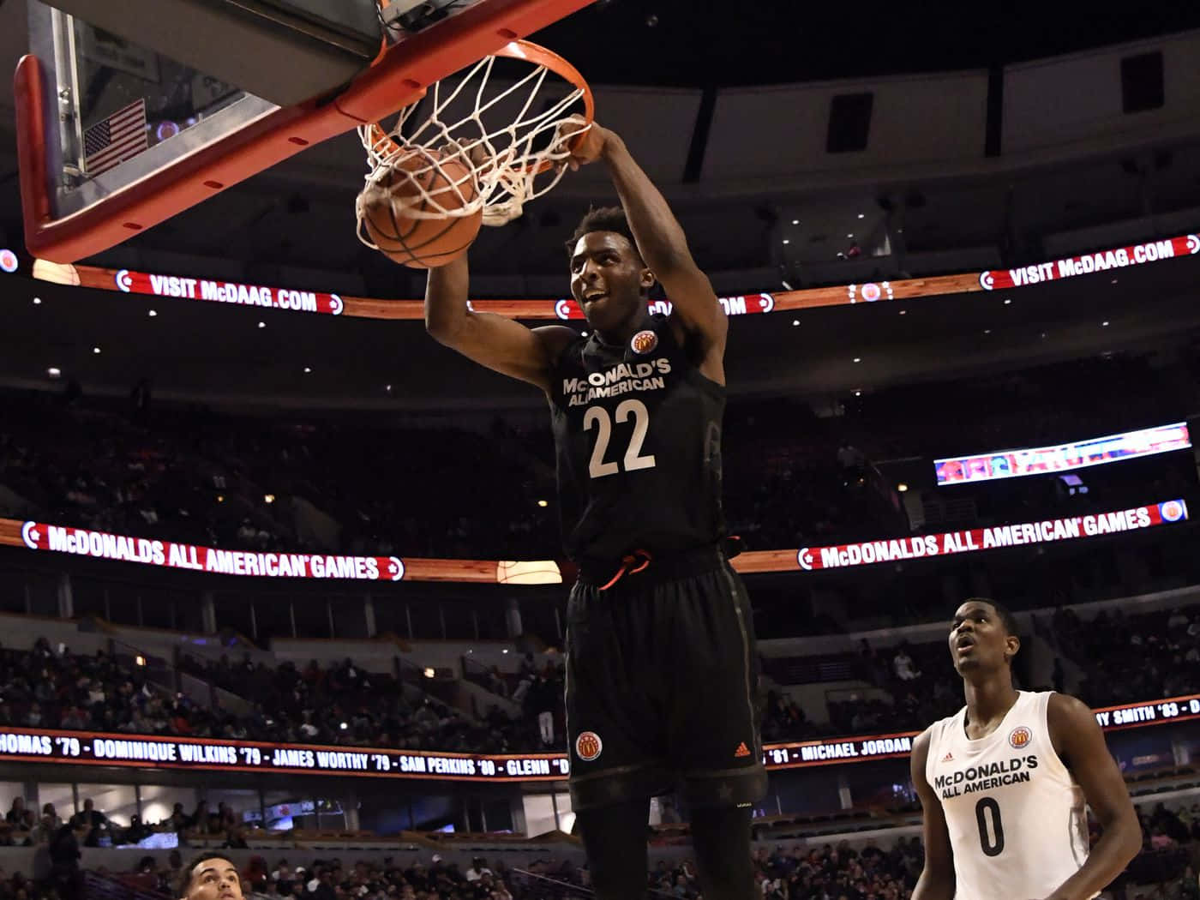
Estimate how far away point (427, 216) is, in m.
3.648
